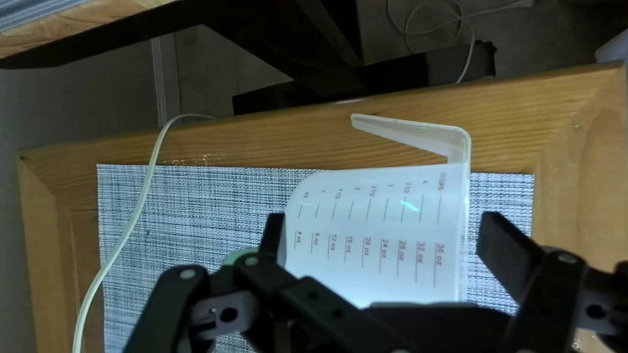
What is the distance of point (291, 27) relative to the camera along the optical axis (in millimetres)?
422

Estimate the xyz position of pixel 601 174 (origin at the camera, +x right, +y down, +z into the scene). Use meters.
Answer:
(0.218, -0.004, 0.276)

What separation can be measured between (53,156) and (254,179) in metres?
0.274

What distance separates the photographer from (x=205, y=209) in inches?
14.99

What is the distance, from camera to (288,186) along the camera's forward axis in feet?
1.148

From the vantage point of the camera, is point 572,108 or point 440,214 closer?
point 440,214

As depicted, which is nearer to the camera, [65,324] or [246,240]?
[246,240]

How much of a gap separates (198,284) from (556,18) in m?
1.024

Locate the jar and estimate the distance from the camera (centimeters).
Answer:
[373,230], 21.6 centimeters

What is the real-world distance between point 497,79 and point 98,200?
1.426 ft

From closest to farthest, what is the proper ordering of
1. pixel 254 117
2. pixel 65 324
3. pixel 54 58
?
1. pixel 254 117
2. pixel 54 58
3. pixel 65 324

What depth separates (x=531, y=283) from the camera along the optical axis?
97 mm

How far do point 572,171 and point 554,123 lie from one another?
0.040m

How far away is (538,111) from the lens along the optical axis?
285 mm

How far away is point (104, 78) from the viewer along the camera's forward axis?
0.921 m

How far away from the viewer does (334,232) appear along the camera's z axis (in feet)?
0.743

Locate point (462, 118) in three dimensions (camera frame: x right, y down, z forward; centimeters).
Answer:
(12.2, -5.1, 30.1)

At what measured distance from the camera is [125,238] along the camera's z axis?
313mm
